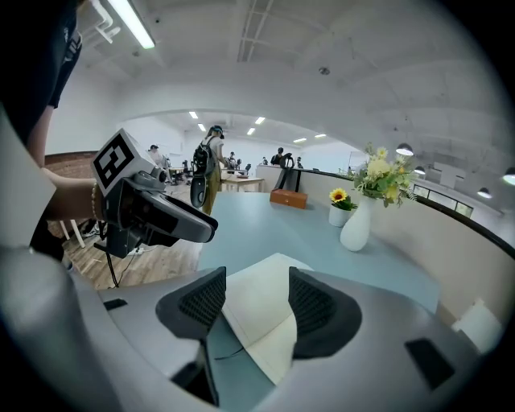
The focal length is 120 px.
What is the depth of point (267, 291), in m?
0.214
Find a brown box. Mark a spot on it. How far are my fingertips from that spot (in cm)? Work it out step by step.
Where the fingertips would meet: pixel (249, 265), depth ≈ 10.7 cm
Brown box: pixel (288, 198), depth ≈ 78.1 cm
Forward = object depth - fingertip depth = 78.1 - 10.7 = 67.4 cm
Right of the fingertips ≈ 21.2 cm
Down from the fingertips ≈ -11.7 cm
Straight-line distance = √(forward² + right² + down²) = √(67.4² + 21.2² + (-11.7)²) = 71.6 cm
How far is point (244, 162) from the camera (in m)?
5.217
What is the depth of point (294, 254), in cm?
34.5
